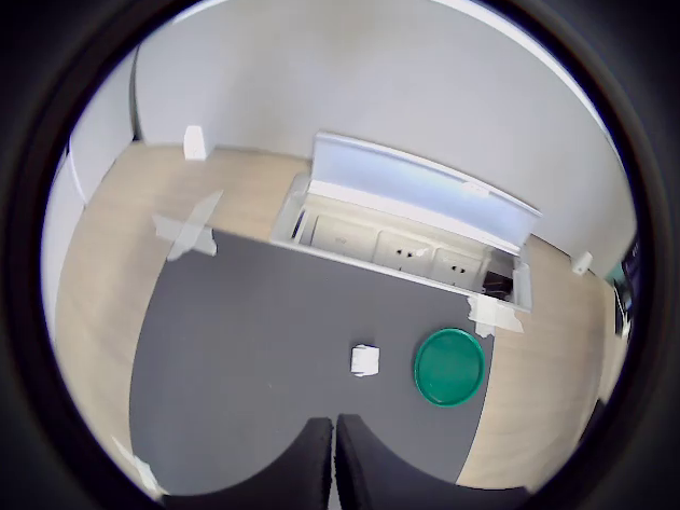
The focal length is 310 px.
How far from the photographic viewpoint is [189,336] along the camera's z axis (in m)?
0.261

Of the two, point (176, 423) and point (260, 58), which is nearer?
point (176, 423)

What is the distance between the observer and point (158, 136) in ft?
1.189

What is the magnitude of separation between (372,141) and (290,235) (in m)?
0.143

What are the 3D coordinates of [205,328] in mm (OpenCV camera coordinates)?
(-135, 72, 269)

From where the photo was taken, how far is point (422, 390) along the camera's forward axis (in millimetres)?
262

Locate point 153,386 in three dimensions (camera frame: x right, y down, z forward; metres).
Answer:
(-0.202, 0.139, 0.223)

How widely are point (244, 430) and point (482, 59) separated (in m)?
0.427

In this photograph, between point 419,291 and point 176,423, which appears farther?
point 419,291

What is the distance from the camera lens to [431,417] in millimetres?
249

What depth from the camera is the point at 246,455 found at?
20.8cm

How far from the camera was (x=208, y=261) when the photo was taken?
305 millimetres

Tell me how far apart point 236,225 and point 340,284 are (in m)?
0.135

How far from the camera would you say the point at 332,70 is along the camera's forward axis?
0.820 feet

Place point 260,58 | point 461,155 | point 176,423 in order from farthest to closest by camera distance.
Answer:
point 461,155, point 260,58, point 176,423

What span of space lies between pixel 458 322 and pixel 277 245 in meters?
0.213

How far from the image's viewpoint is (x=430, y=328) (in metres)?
0.298

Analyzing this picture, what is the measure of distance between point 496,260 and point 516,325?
15.9 cm

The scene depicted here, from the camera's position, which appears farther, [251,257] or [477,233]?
[477,233]

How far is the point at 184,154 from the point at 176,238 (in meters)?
0.160

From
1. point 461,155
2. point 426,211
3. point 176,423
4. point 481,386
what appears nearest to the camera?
point 176,423

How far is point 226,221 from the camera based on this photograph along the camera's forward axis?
13.12 inches

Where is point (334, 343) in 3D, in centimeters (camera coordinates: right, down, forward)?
(-0.5, 8.3, 28.0)
